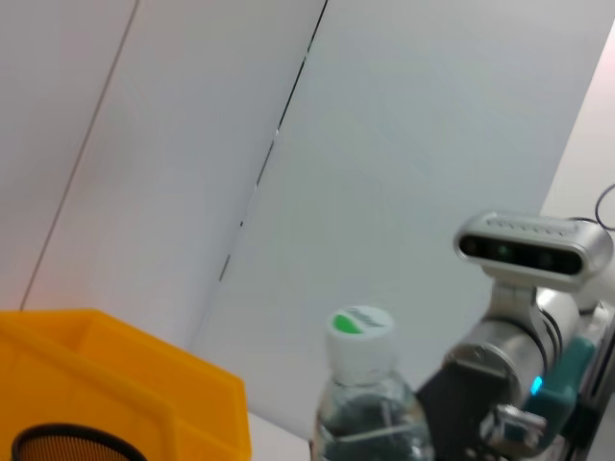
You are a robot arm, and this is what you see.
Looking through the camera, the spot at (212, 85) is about 26.9 in away.
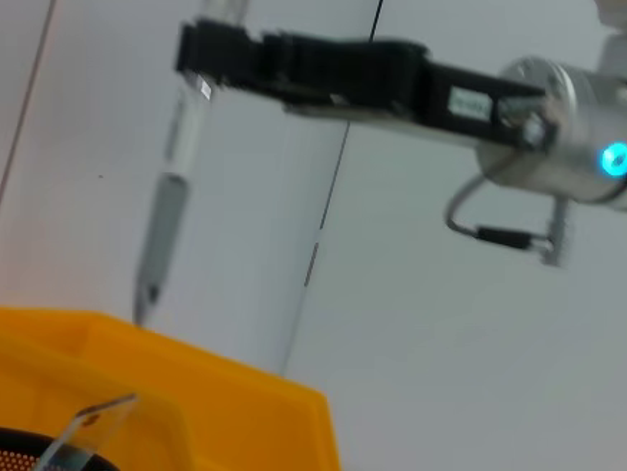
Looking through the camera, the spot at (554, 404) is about 30.0 in away.
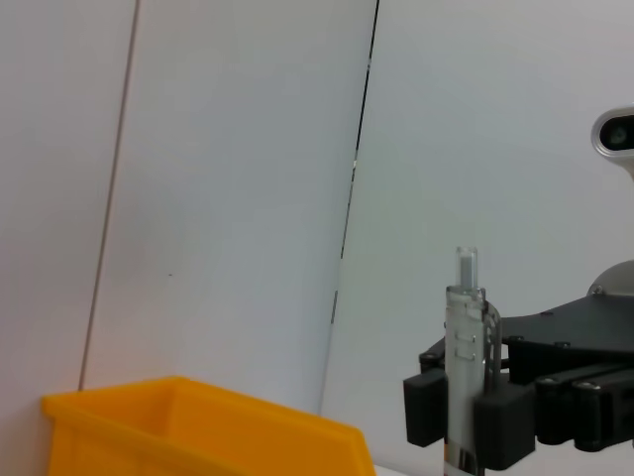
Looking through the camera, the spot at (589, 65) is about 27.2 in away.
